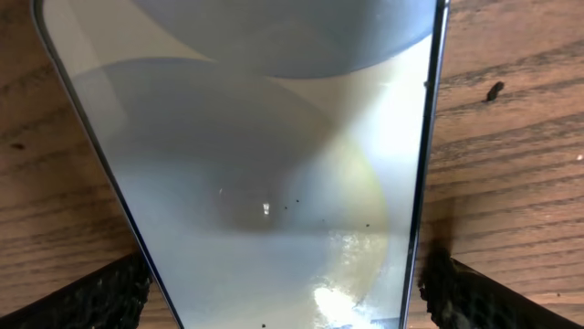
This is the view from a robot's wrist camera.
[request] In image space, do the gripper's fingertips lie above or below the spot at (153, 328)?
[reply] above
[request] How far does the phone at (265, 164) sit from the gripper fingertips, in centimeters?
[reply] 4
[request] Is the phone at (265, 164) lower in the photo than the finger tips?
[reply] no
